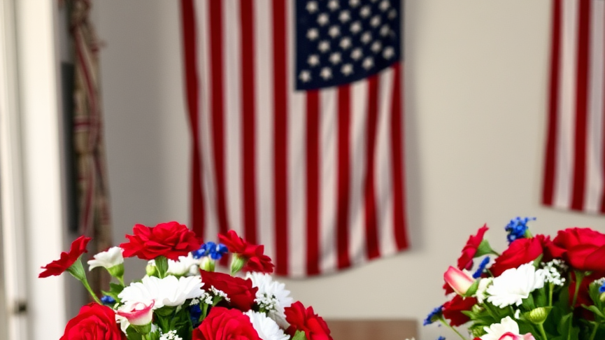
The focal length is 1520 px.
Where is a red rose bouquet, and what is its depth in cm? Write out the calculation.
Position in the image: (185, 336)
Endpoints: (62, 334), (331, 338)
Apparent span = √((331 − 62)² + (338 − 334)²) = 269 px
Real span ≈ 25.5 cm
Depth = focal length × real span ÷ apparent span = 1520 × 25.5 ÷ 269 = 144.1 cm
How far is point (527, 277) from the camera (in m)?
1.528
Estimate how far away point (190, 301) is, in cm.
146.8
